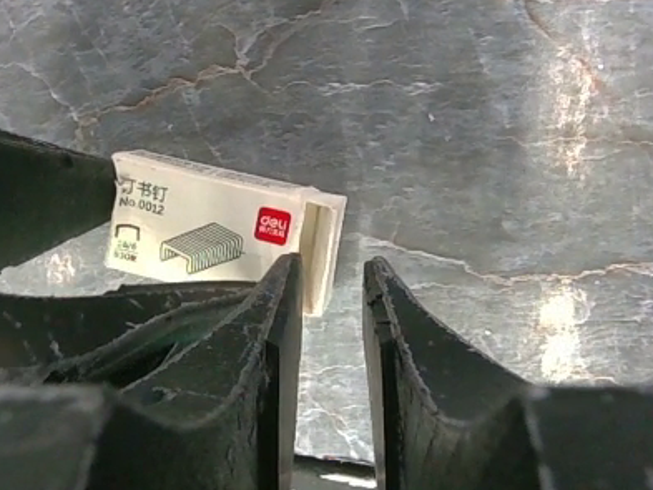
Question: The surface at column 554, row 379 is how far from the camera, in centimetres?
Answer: 17.7 centimetres.

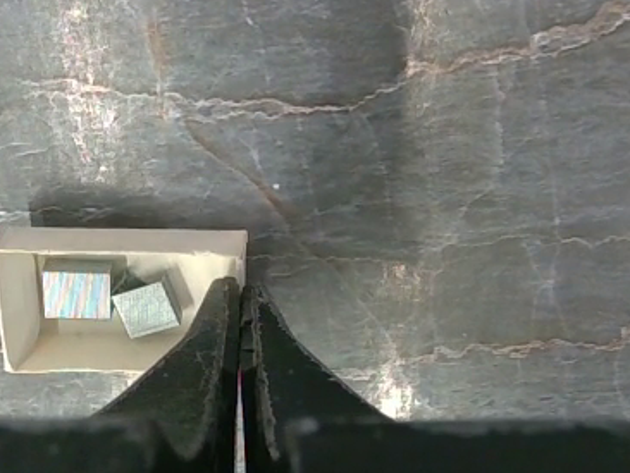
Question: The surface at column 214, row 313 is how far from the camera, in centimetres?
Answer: 12.1 centimetres.

